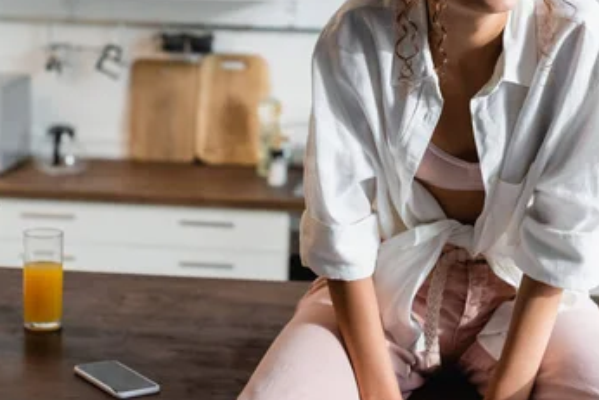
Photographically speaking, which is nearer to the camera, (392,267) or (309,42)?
(392,267)

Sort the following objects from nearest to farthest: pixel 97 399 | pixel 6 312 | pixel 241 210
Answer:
pixel 97 399, pixel 6 312, pixel 241 210

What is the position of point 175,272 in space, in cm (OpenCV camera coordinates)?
(-35, 20, 369)

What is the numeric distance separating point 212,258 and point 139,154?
620 mm

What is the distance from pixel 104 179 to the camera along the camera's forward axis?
3840 mm

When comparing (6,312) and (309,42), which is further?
(309,42)

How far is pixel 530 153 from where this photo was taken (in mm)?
1821

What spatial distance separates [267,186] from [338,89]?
198 centimetres

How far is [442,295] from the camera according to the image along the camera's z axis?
1866 millimetres

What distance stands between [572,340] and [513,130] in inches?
11.8

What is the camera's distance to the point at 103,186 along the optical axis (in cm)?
373

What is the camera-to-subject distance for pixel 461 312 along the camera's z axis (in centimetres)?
187

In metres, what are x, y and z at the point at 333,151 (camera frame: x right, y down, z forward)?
(0.05, -0.07, 1.81)

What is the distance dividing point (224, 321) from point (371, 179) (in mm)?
375

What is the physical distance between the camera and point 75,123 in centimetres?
418

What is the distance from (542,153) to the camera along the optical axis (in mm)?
1790

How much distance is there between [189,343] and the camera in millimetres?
1965

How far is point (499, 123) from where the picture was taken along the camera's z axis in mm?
1810

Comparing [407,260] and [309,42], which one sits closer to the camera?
[407,260]

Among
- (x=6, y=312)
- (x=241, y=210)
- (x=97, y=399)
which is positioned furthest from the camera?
(x=241, y=210)

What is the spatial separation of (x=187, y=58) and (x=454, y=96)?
7.37 feet

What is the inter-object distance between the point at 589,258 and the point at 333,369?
0.38m

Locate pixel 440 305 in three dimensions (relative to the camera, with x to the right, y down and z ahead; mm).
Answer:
(201, 151, 1866)
